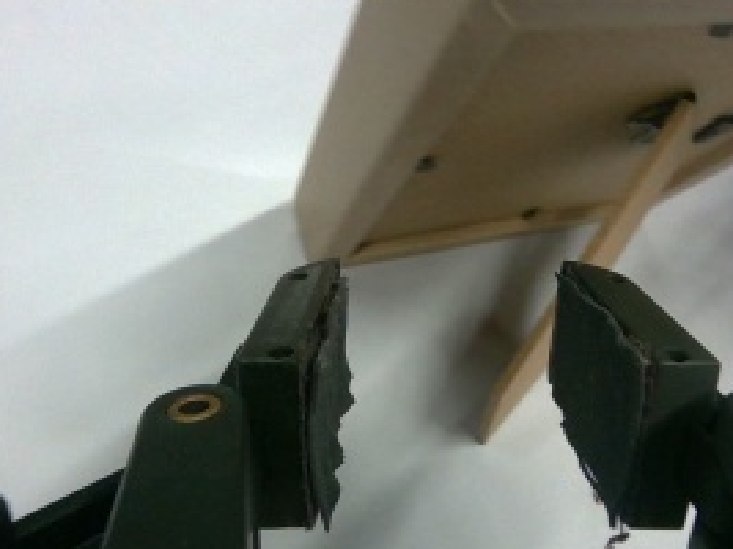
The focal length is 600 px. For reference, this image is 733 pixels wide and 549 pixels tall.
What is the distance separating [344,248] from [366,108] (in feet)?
0.182

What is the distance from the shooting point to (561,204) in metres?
0.182

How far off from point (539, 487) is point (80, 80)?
0.654 ft

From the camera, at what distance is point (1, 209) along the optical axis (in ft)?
0.578

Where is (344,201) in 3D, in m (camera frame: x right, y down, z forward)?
(-0.005, -0.016, 0.134)

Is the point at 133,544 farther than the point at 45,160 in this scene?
No

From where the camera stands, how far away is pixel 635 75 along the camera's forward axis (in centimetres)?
9.9

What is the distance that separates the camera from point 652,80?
10.6 centimetres

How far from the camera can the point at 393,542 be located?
0.132 meters

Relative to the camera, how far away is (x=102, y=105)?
208mm

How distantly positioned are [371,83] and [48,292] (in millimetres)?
110

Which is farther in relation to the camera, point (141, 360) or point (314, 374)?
point (141, 360)

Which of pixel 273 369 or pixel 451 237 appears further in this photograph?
pixel 451 237

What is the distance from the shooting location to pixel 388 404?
0.153 meters

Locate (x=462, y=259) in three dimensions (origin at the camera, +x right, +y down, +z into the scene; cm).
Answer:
(3.0, -0.5, 18.6)

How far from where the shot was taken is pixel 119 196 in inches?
7.26

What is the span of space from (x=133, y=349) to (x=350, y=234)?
63 millimetres
